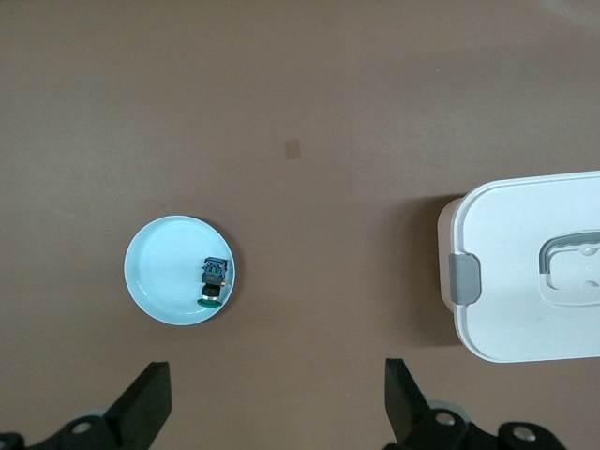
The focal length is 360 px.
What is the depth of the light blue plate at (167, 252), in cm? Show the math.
True size ≈ 18.3 cm
Edge pixels: (179, 216), (179, 324)
Apparent size = 324 - 216 = 108 px
Depth = focal length * true size / apparent size = 360 * 18.3 / 108 = 61.0 cm
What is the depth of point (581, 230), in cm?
44.9
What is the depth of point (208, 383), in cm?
63.6
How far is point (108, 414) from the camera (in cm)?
11.5
